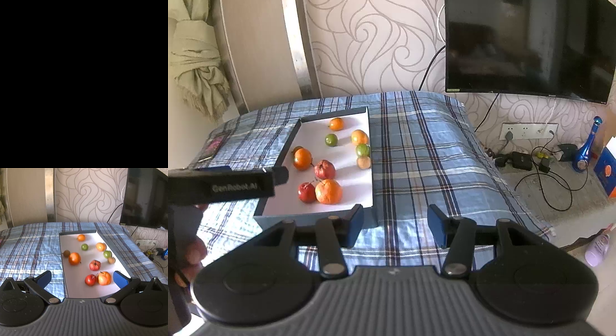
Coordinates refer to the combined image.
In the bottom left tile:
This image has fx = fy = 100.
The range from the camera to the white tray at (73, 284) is 9.7in.
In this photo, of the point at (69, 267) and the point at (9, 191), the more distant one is the point at (9, 191).
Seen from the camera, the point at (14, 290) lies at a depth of 2.4in.
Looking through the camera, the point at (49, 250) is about 14.2in away.
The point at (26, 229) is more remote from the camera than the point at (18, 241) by 2.6in.
